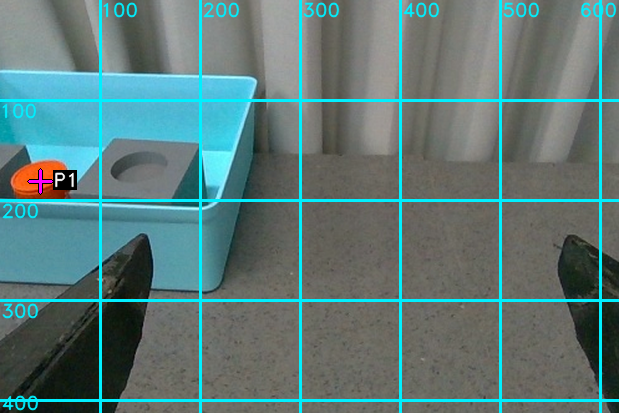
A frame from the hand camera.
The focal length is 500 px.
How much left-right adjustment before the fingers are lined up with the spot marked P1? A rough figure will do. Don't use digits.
two hundred thirty-eight millimetres left

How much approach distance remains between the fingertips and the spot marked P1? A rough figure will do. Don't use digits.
two hundred seventy-three millimetres

